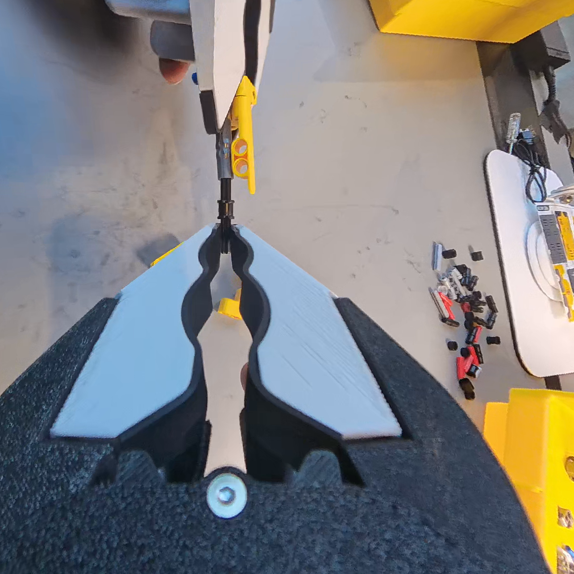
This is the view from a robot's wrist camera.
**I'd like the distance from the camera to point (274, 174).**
Around 23.4 cm

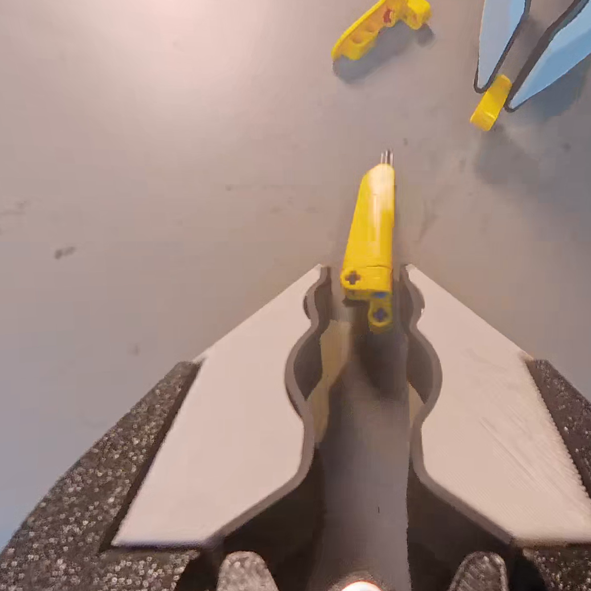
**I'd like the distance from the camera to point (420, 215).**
Around 16.6 cm

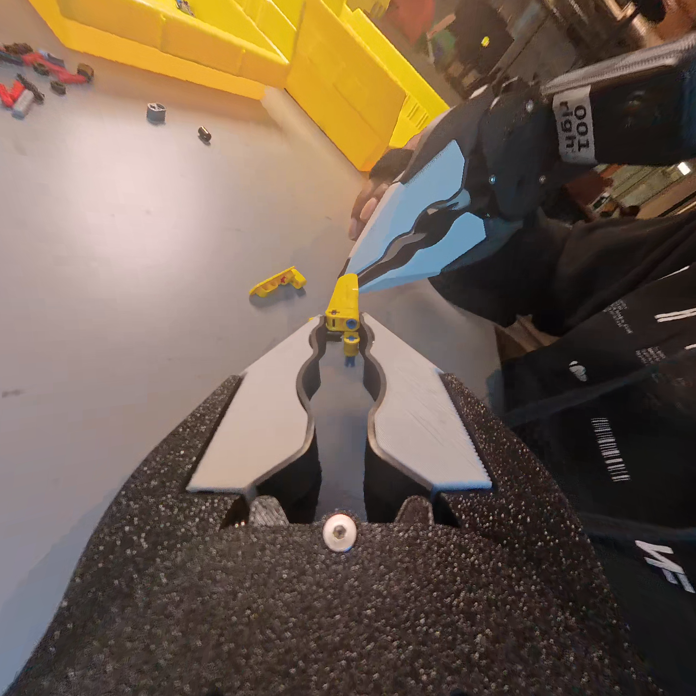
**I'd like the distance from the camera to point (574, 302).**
Around 32.8 cm

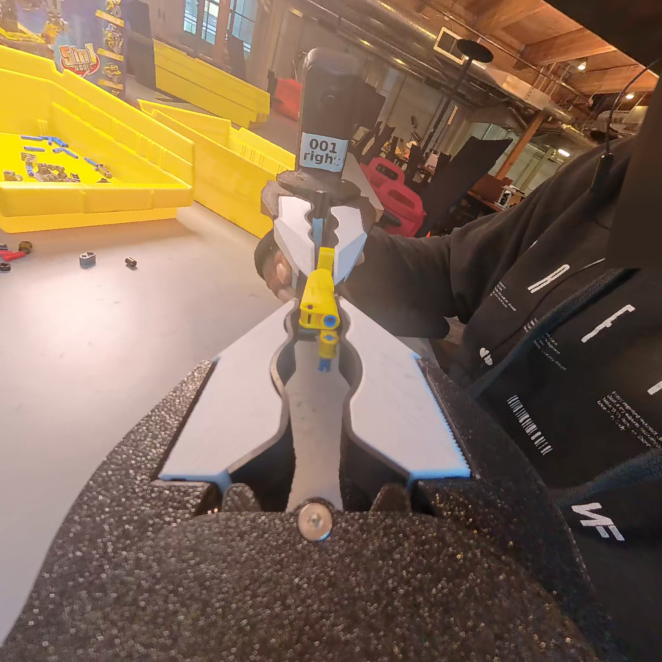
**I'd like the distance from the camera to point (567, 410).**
Around 21.5 cm

